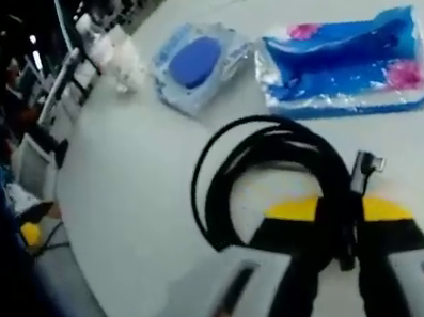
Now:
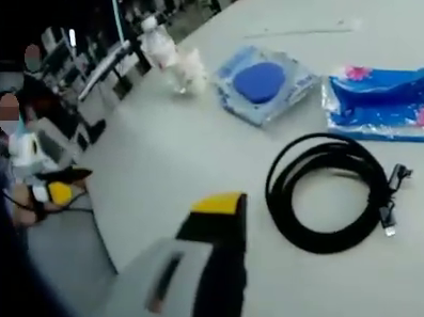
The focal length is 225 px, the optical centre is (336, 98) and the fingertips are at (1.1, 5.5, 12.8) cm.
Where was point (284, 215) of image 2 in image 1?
[218, 230]
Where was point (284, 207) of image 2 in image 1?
[219, 222]
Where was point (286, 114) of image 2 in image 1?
[221, 96]
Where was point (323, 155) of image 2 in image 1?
[258, 146]
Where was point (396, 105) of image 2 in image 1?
[356, 64]
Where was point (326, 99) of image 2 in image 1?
[261, 69]
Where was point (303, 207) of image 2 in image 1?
[243, 218]
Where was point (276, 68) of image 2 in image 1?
[211, 43]
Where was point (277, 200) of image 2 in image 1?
[210, 211]
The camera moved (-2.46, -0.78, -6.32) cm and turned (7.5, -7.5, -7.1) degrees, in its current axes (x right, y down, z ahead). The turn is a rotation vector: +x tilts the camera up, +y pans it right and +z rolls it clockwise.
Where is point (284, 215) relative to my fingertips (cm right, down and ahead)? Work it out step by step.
Match in image 1: (218, 230)
Lens distortion: too large to triangulate
Estimated depth ≈ 17.4 cm
Right of the camera ≈ -4.6 cm
Down from the camera ≈ 10.2 cm
Offset = (right, down, depth) − fingertips = (-4.6, 10.2, 17.4) − (1.1, 5.5, 12.8) = (-5.7, 4.7, 4.6) cm
Would the fingertips close on that exact spot? no
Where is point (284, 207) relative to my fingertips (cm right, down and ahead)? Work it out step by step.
Match in image 1: (219, 222)
Lens distortion: too large to triangulate
Estimated depth ≈ 18.0 cm
Right of the camera ≈ -4.7 cm
Down from the camera ≈ 9.7 cm
Offset = (right, down, depth) − fingertips = (-4.7, 9.7, 18.0) − (1.1, 5.5, 12.8) = (-5.8, 4.2, 5.2) cm
Would the fingertips close on that exact spot? no
